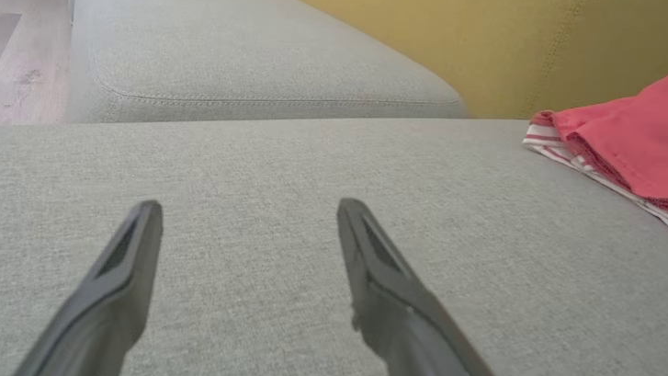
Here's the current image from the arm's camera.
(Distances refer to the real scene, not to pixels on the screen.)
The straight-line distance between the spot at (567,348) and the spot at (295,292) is 113mm.
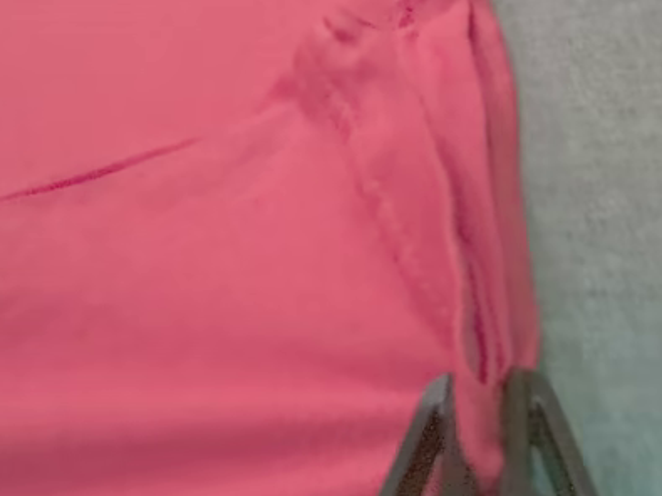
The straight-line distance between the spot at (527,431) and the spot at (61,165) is 123mm.
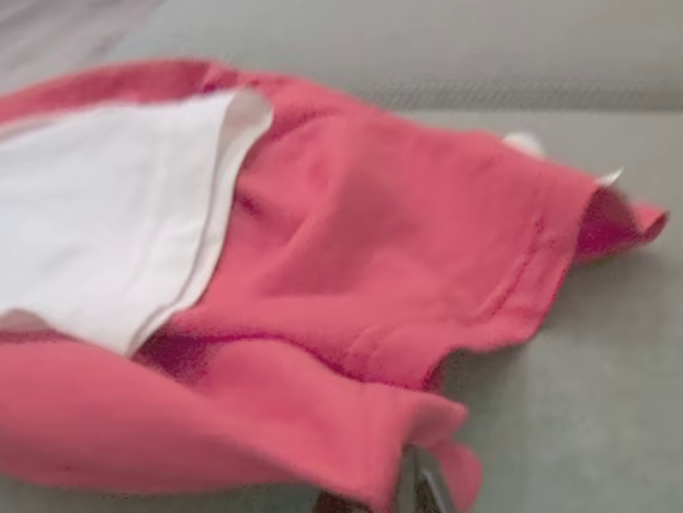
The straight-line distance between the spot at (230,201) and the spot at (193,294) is 37mm.
